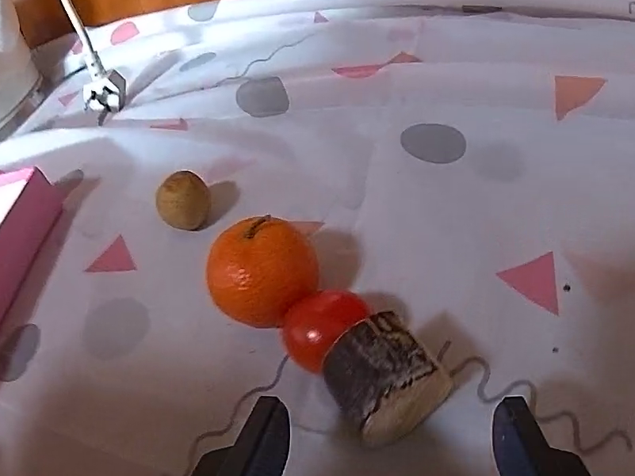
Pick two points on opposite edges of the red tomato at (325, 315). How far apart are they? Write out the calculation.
Actual size ≈ 2.7 cm
Edges: (290, 356), (347, 291)
Size in the image = √((347 − 290)² + (356 − 291)²) = 86 px
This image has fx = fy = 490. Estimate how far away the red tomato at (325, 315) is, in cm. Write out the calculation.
Distance = focal length × actual size ÷ size in the image = 490 × 2.7 ÷ 86 = 15.4 cm
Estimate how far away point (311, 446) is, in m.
0.141
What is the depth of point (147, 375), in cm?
16.0
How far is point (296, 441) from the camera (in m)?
0.142
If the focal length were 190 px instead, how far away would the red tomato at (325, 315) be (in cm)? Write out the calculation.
Distance = focal length × actual size ÷ size in the image = 190 × 2.7 ÷ 86 = 6.0 cm
